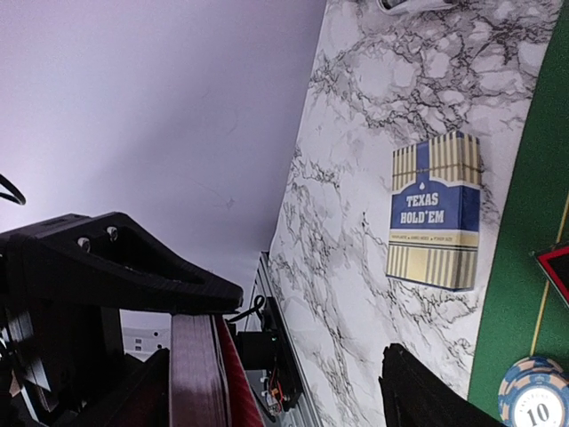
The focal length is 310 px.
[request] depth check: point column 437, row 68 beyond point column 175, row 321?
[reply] yes
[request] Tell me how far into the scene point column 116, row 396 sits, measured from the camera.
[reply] 6 cm
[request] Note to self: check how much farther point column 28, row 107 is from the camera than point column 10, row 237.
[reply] 31 cm
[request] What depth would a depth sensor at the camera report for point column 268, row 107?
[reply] 50 cm
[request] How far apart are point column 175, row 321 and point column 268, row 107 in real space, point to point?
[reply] 46 cm
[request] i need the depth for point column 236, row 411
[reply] 6 cm
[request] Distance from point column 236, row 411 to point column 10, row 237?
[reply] 10 cm
